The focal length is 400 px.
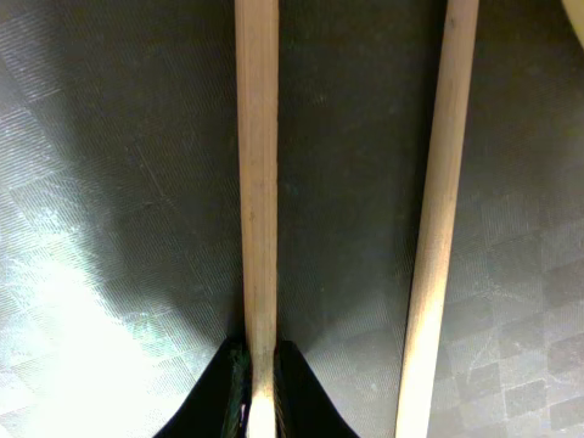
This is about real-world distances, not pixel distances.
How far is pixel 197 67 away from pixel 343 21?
2.7 cm

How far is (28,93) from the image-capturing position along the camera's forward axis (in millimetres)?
65

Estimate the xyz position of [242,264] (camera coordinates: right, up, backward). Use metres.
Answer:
(-0.011, -0.010, -0.086)

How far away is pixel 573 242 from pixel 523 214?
17 mm

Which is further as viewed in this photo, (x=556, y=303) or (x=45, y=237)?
(x=556, y=303)

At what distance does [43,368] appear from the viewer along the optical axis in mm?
90

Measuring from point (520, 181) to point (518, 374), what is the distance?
59 mm

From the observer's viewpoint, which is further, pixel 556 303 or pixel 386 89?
pixel 556 303

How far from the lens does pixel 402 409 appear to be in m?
0.11

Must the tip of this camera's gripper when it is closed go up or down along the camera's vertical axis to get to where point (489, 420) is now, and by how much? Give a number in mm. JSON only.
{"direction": "down", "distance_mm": 26}

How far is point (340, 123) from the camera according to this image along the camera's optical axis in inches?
3.01

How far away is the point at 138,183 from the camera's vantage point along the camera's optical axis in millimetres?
75

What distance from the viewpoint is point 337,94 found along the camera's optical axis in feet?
0.24

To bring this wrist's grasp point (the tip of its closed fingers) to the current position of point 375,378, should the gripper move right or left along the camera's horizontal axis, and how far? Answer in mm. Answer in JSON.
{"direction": "right", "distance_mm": 30}

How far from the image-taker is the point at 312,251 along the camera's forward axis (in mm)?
87

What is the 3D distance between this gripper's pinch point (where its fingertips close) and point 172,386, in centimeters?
2.4

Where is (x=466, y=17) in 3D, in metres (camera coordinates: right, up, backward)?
(0.030, 0.035, -0.071)

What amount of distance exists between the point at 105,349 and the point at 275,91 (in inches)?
2.78

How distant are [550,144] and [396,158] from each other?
33 mm

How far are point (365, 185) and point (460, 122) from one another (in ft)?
0.07

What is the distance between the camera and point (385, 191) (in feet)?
0.28

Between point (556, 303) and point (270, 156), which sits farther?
point (556, 303)

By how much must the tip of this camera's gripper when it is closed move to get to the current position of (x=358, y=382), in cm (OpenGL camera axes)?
(2.6, -1.0, -1.2)

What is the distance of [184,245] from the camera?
0.08 m

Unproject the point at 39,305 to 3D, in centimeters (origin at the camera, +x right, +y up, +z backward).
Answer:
(-5.6, -1.9, -8.3)
